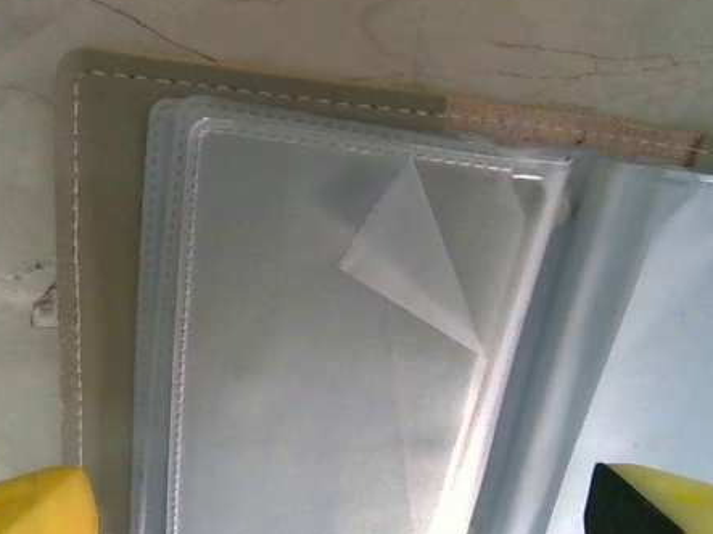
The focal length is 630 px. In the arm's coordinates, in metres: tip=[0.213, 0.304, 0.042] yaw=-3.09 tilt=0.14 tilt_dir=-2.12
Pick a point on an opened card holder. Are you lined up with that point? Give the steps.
Opened card holder: pixel (308, 388)
Spot straight below the gripper: (331, 416)
Offset right in the picture ≈ -0.005 m
Offset up in the picture ≈ 0.006 m
Picture right, in the arm's axes = (cos(yaw), sin(yaw)) = (cos(-3.09), sin(-3.09)) = (-0.999, -0.052)
Picture up, in the arm's axes = (-sin(yaw), cos(yaw)) = (0.052, -0.999)
Move = offset right · picture right + offset up · picture up = -0.005 · (-0.999, -0.052) + 0.006 · (0.052, -0.999) = (0.005, -0.006) m
New position = tip + move = (0.213, 0.304) + (0.005, -0.006) = (0.218, 0.298) m
Length of the move = √(0.005² + (-0.006)²) = 0.008 m
Lined up (within 0.02 m)? 0.008 < 0.02, so yes
